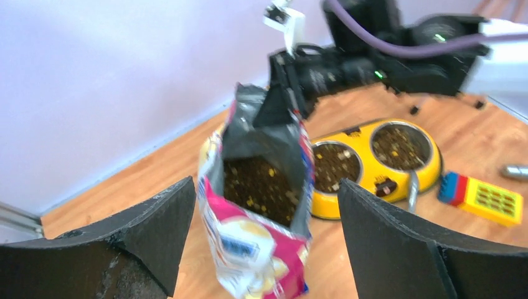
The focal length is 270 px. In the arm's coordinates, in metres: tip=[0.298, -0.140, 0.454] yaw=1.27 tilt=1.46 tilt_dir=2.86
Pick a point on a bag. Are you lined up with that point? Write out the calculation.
Bag: pixel (249, 250)
Spot straight below the gripper: (285, 257)
Error right in the image ≈ -0.040 m
Error up in the image ≈ 0.005 m
Image right, in the arm's axes = (cos(yaw), sin(yaw)) = (cos(1.27), sin(1.27)) = (0.296, 0.955)
Image up, in the arm's axes = (-sin(yaw), cos(yaw)) = (-0.955, 0.296)
Move = error right * image right + error up * image up = -0.040 * (0.296, 0.955) + 0.005 * (-0.955, 0.296) = (-0.017, -0.037) m
New position = tip + move = (0.298, -0.140) + (-0.017, -0.037) = (0.281, -0.177) m
Length of the move = sqrt((-0.017)^2 + (-0.037)^2) = 0.041 m
Lined up (within 0.02 m)? 0.041 >= 0.02, so no
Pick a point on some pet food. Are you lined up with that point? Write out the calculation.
Pet food: pixel (258, 183)
Spot straight below the gripper: (285, 257)
Error right in the image ≈ -0.058 m
Error up in the image ≈ 0.174 m
Image right, in the arm's axes = (cos(yaw), sin(yaw)) = (cos(1.27), sin(1.27)) = (0.296, 0.955)
Image up, in the arm's axes = (-sin(yaw), cos(yaw)) = (-0.955, 0.296)
Move = error right * image right + error up * image up = -0.058 * (0.296, 0.955) + 0.174 * (-0.955, 0.296) = (-0.183, -0.004) m
New position = tip + move = (0.298, -0.140) + (-0.183, -0.004) = (0.115, -0.144) m
Length of the move = sqrt((-0.183)^2 + (-0.004)^2) = 0.183 m
Lined up (within 0.02 m)? 0.183 >= 0.02, so no
